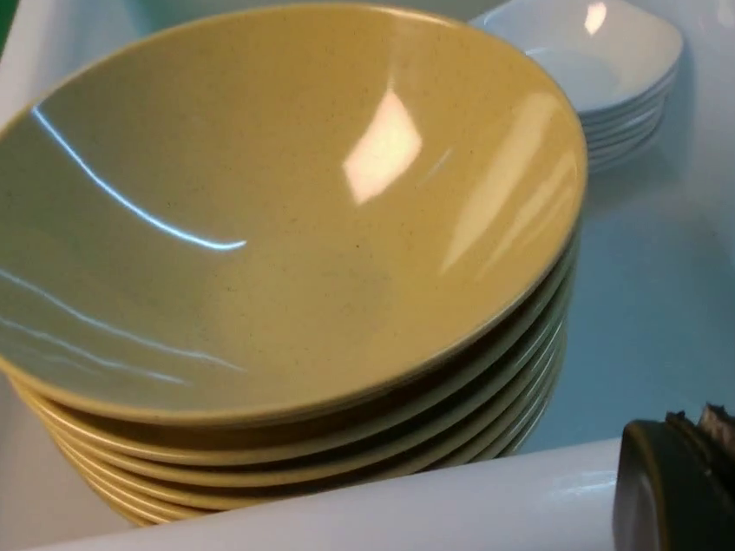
[request] The surface at x=35, y=357 or the stacked white dishes @ x=595, y=53, which one's closer?
A: the stacked white dishes @ x=595, y=53
B: the surface at x=35, y=357
[reply] B
[request] Find the difference in distance from the camera, the surface at x=592, y=8 versus the surface at x=178, y=377.
A: 388 mm
B: 98 mm
C: 195 mm
[reply] C
[request] So how far away from us is the surface at x=467, y=417 in this picture?
A: 453 mm
B: 822 mm
C: 250 mm
D: 1492 mm
[reply] C
[request] how far away is the stacked white dishes @ x=595, y=53 from the surface at x=178, y=377
A: 724 mm
B: 340 mm
[reply] B
[request] the surface at x=160, y=424 or the surface at x=496, y=56 nearer to camera
A: the surface at x=160, y=424
B: the surface at x=496, y=56
[reply] A
